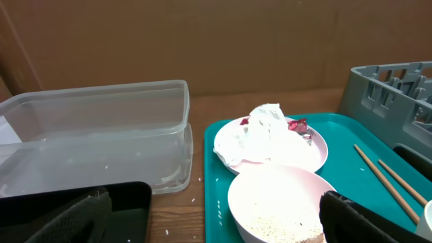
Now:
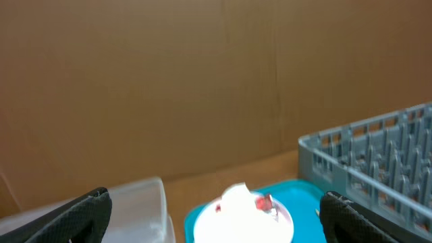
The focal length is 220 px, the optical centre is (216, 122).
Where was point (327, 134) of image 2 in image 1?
[388, 67]
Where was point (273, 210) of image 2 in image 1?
[306, 134]
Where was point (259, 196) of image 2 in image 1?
[292, 119]
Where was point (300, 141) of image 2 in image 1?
[352, 69]
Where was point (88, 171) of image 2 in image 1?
[111, 70]
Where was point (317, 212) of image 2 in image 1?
[356, 147]
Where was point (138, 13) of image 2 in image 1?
out of view
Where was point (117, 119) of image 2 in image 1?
[145, 15]
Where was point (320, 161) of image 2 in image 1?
[374, 93]
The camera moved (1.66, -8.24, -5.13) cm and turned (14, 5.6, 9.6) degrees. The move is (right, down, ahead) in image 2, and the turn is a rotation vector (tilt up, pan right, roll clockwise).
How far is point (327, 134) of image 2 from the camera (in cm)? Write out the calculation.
Same point in image 1: (388, 67)
Lens distortion: small
Corrected for the turn = (388, 67) rotated by (-14, -5.6, -9.6) degrees = (344, 100)
Parallax in y = 100 - 134 = -34 px
Pixels from centre = 100 - 122 = -22 px
Depth = (focal length × move down - pixels from centre × move ahead) / parallax = (220 × (-8.24) - (-22) × (-5.13)) / (-34) = (-1812.8 - 112.86) / (-34) = -1925.66 / (-34) = 56.6 cm
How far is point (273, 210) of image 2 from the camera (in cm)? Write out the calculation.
Same point in image 1: (306, 134)
Lens distortion: small
Corrected for the turn = (306, 134) rotated by (-14, -5.6, -9.6) degrees = (290, 174)
Parallax in y = 174 - 210 = -36 px
Pixels from centre = 174 - 122 = 52 px
Depth = (focal length × move down - pixels from centre × move ahead) / parallax = (220 × (-8.24) - 52 × (-5.13)) / (-36) = (-1812.8 - (-266.76)) / (-36) = -1546.04 / (-36) = 42.9 cm
